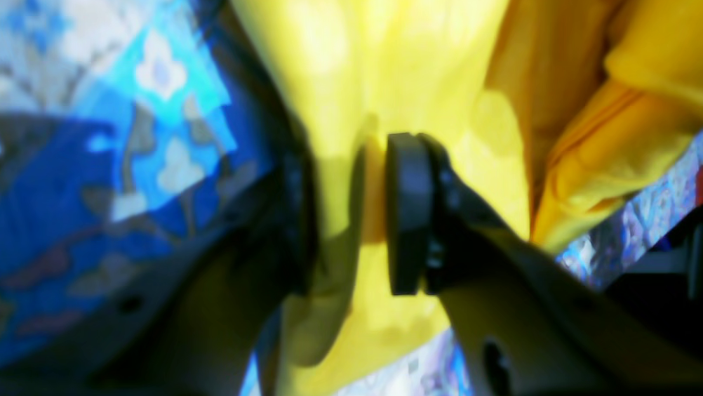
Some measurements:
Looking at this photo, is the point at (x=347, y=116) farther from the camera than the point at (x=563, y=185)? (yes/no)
No.
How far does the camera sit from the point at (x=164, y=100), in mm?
102
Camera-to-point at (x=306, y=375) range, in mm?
135
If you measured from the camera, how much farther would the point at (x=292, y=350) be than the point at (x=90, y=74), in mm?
34
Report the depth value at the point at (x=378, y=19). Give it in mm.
114
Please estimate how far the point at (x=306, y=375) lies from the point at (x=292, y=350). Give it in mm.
15
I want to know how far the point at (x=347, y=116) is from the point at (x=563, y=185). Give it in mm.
125
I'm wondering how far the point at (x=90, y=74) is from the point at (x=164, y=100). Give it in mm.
17
